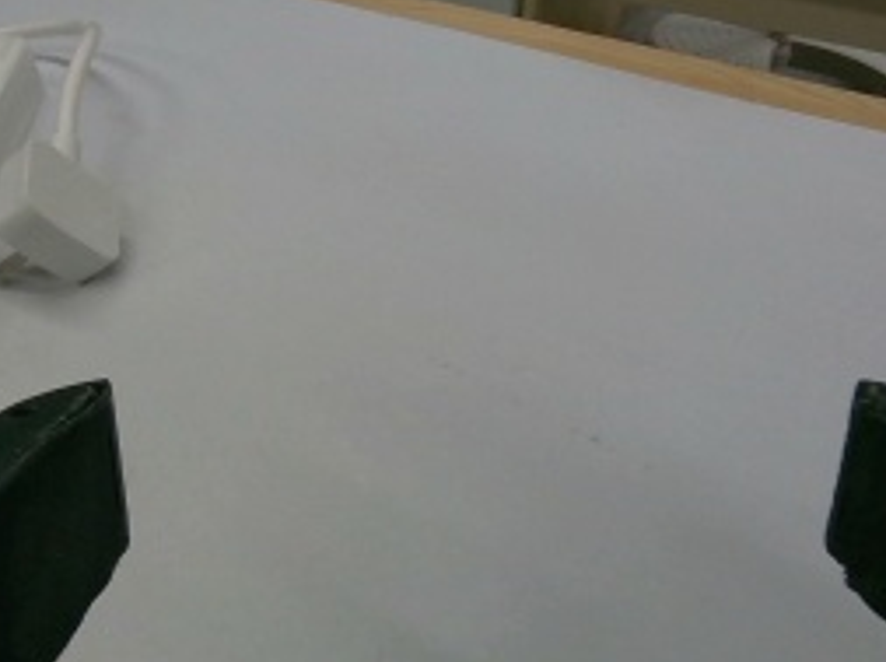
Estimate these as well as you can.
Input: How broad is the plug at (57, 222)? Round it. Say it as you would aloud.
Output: four centimetres
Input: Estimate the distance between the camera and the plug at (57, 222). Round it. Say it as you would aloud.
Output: twenty-two centimetres
